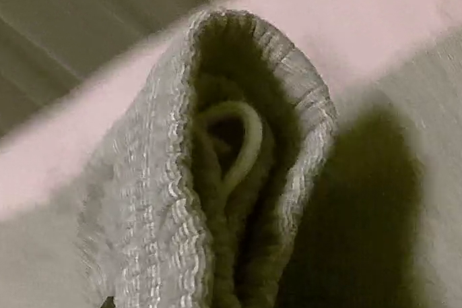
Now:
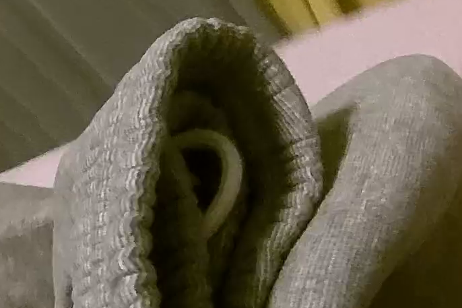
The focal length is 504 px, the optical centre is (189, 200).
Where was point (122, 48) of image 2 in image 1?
[69, 27]
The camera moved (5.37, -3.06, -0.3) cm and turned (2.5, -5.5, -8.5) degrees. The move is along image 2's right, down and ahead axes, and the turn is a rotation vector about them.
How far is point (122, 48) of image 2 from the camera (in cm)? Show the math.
Same point in image 1: (69, 27)
Lens distortion: too large to triangulate
Depth ≈ 137.8 cm
